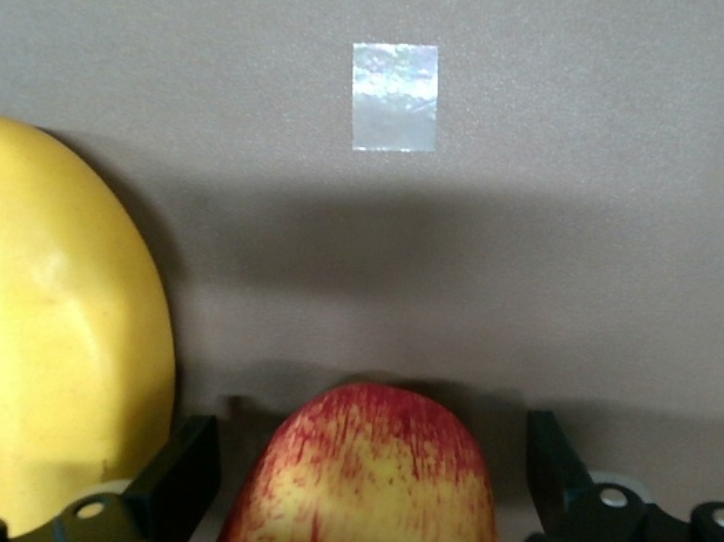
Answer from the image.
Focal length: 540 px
| the banana located at (x=65, y=329) horizontal offset from tool tip (mm; positive means right) | -70 |
| the apple located at (x=361, y=471) camera range (mm) | 113 |
